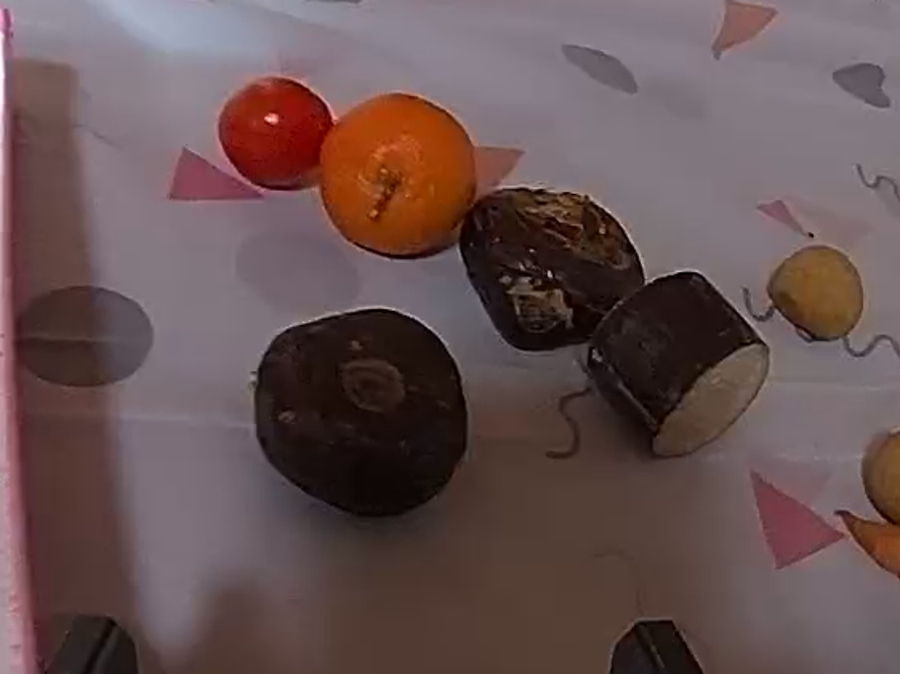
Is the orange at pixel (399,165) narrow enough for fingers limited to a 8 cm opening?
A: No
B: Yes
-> B
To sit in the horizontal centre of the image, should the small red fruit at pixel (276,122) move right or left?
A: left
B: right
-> B
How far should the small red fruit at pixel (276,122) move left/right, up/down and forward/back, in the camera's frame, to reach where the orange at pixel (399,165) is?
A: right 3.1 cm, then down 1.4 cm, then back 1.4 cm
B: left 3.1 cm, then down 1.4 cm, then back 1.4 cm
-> A
